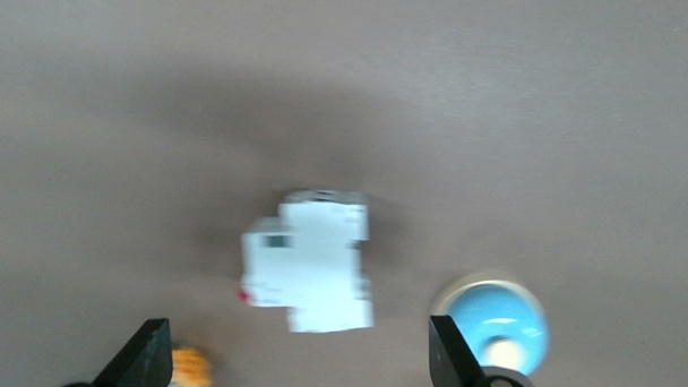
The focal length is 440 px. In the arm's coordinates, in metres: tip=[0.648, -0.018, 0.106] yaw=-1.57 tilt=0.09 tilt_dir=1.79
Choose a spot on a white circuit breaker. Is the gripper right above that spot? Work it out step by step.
White circuit breaker: pixel (310, 263)
Spot straight below the gripper: (320, 251)
Offset right in the image ~ -0.005 m
Offset up in the image ~ -0.006 m
Image right, in the arm's axes = (cos(yaw), sin(yaw)) = (cos(-1.57), sin(-1.57)) = (0.001, -1.000)
Image up, in the arm's axes = (-sin(yaw), cos(yaw)) = (1.000, 0.001)
Move = offset right * image right + offset up * image up = -0.005 * (0.001, -1.000) + (-0.006) * (1.000, 0.001) = (-0.006, 0.005) m
New position = tip + move = (0.648, -0.018) + (-0.006, 0.005) = (0.642, -0.013) m
Length of the move = sqrt((-0.006)**2 + 0.005**2) = 0.008 m
Lined up (within 0.02 m)? 0.008 < 0.02, so yes
